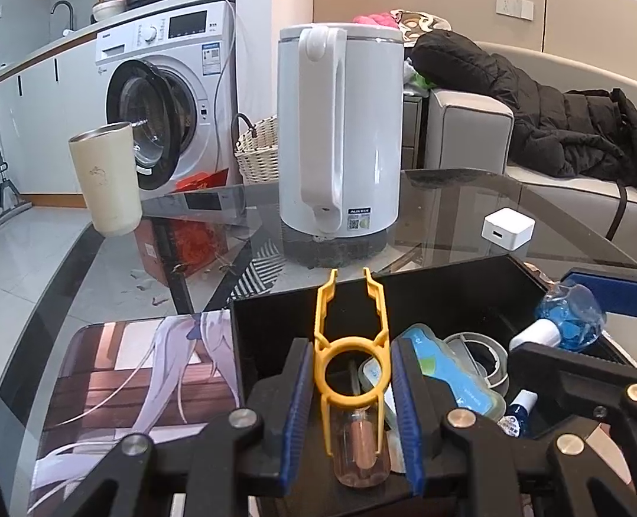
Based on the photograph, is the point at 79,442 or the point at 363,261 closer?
the point at 79,442

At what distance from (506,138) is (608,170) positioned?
0.408m

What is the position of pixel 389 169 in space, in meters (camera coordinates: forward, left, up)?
(0.382, -0.077, 0.098)

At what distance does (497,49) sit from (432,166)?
2.548 ft

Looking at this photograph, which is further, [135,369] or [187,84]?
[187,84]

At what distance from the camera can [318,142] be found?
28.7 cm

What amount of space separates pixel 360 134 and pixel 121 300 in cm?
27.8

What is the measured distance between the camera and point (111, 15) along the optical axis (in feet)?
3.474

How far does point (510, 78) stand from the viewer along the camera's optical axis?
0.910 m

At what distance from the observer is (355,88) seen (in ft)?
1.028

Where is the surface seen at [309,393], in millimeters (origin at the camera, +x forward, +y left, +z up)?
(101, 3, -40)

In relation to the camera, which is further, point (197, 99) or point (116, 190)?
point (197, 99)

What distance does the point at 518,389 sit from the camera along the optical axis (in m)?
0.194

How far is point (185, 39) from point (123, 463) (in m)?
1.265

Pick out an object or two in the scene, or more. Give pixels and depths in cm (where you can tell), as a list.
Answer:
- tape roll (477, 350): 21.2 cm
- cream tumbler (106, 179): 36.2 cm
- black open box (462, 285): 21.2 cm
- white charger cube (508, 229): 35.4 cm
- white kettle (338, 141): 30.7 cm
- clear vial (360, 454)

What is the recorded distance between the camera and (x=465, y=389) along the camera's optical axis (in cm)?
16.8

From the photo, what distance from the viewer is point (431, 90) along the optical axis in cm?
105.3

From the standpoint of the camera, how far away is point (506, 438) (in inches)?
2.60
